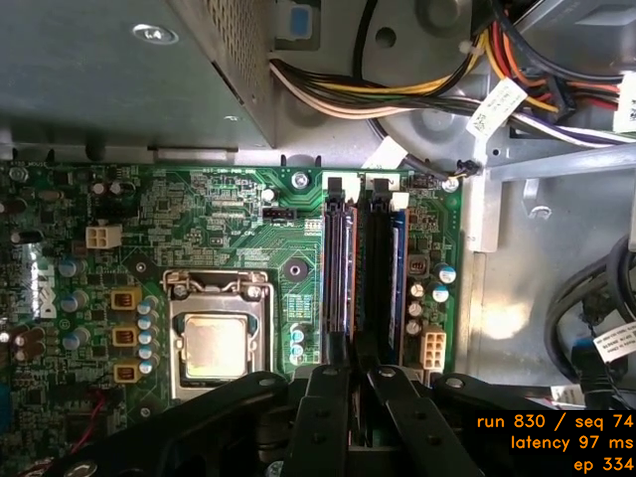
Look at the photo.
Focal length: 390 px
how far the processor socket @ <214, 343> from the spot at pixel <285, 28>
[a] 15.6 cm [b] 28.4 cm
a
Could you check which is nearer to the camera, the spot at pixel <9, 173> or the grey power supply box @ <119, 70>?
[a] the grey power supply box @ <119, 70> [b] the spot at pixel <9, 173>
a
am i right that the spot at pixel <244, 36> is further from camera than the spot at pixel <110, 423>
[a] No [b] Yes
a
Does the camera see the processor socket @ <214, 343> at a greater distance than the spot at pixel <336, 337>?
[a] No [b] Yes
b
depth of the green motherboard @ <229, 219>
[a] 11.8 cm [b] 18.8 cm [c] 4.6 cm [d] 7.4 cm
b
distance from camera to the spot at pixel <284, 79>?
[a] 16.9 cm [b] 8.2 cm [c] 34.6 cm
a
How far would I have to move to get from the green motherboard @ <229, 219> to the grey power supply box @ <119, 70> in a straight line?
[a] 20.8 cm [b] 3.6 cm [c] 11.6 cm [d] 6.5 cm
c
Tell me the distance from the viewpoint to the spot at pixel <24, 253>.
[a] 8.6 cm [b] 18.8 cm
b
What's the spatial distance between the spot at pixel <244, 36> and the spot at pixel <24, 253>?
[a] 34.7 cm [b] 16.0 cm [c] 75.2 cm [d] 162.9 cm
b
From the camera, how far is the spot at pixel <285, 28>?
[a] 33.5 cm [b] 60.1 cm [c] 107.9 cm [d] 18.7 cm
d
